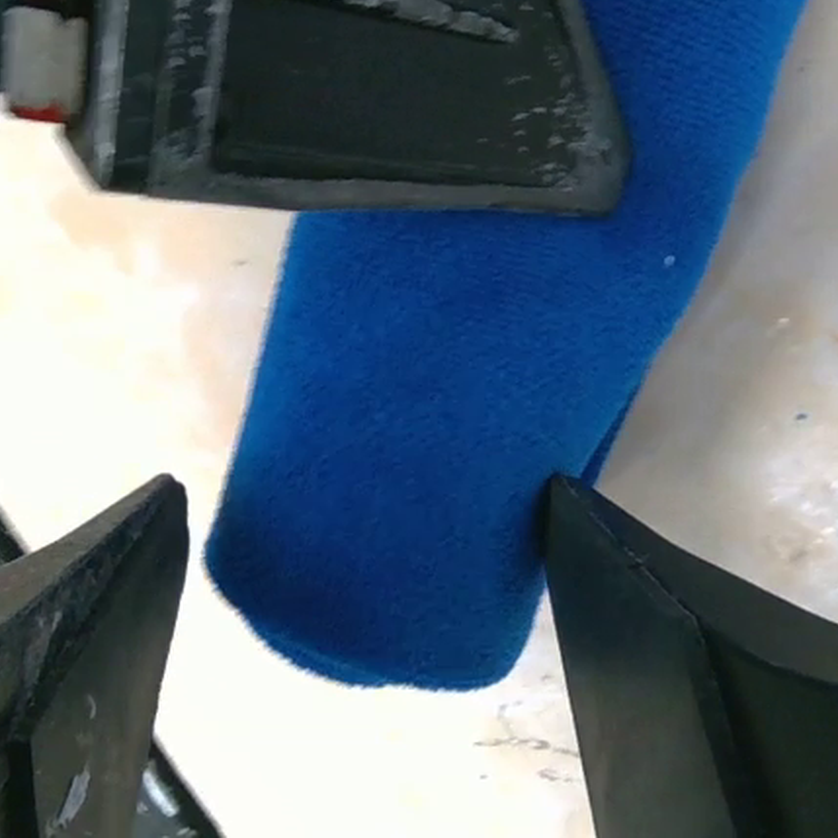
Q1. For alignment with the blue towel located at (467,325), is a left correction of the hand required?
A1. no

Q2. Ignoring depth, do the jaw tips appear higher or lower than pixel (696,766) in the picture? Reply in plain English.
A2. In the picture, the jaw tips appear higher than pixel (696,766).

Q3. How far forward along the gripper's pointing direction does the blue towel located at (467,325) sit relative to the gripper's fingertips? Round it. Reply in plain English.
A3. About 0.01 metres, forward only.

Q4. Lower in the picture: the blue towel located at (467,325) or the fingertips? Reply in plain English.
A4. In the picture, the fingertips appear lower than the blue towel located at (467,325).

